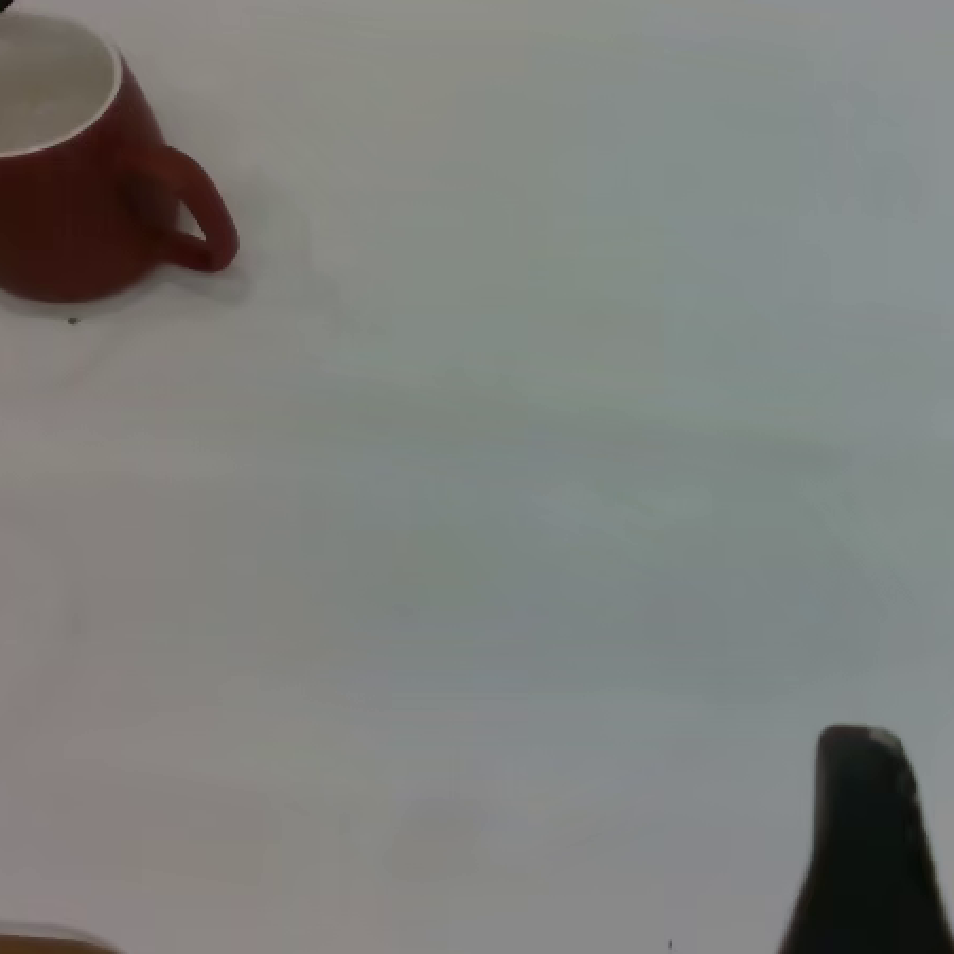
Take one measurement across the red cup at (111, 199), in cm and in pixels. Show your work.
Physical size ~ 10.3 cm
Edges: (111, 45), (111, 293)
Apparent size = 293 - 45 = 248 px
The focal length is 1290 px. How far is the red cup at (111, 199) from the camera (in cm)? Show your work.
Depth = focal length * physical size / apparent size = 1290 * 10.3 / 248 = 53.6 cm
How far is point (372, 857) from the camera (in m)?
0.453
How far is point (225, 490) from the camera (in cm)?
51.6
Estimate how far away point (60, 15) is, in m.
0.500
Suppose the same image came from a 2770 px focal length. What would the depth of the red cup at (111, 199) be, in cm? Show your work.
Depth = focal length * physical size / apparent size = 2770 * 10.3 / 248 = 115.0 cm
